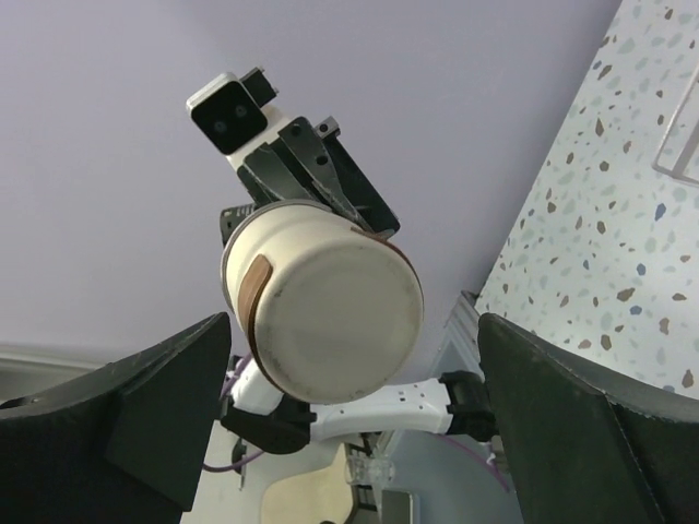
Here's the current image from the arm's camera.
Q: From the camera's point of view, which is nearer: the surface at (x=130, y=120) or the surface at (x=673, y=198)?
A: the surface at (x=673, y=198)
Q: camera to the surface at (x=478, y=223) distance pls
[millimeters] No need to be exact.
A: around 826 millimetres
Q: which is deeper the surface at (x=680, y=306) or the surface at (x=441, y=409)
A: the surface at (x=441, y=409)
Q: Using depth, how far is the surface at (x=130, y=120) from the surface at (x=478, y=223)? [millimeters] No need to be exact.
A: around 617 millimetres
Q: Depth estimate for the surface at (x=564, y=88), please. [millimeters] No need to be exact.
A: around 727 millimetres
